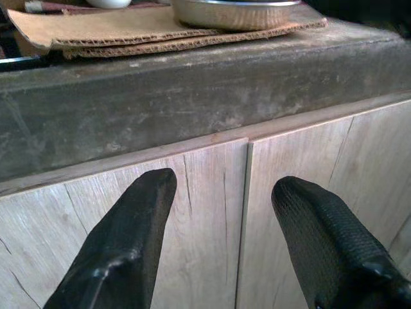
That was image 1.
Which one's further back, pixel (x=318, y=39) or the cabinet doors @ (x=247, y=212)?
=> the cabinet doors @ (x=247, y=212)
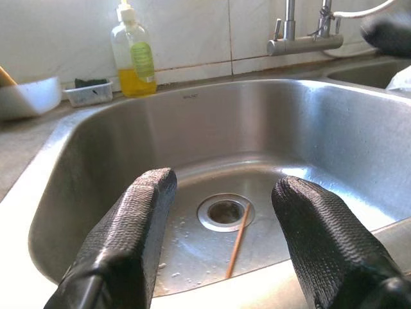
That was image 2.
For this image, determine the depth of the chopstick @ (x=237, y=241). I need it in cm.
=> approx. 40.9cm
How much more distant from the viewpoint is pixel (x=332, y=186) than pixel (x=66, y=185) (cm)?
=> approx. 21.5cm
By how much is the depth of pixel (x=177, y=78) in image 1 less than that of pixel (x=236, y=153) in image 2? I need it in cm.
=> 35.5cm
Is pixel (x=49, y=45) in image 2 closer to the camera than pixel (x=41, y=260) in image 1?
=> no
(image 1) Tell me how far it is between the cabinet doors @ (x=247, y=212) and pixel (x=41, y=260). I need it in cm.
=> approx. 24.9cm
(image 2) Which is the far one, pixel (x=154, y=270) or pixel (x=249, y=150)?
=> pixel (x=249, y=150)
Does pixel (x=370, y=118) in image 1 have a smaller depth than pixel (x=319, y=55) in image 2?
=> yes
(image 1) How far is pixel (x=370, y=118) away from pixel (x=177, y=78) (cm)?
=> approx. 28.4cm
